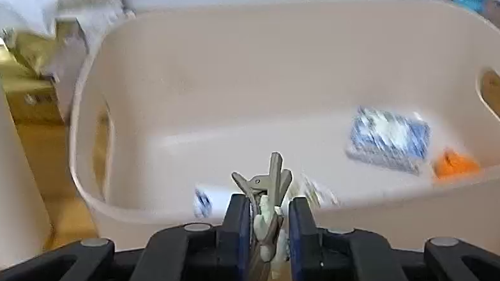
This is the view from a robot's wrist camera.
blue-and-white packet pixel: (388, 140)
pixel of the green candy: no green candy in view
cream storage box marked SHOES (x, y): not in view
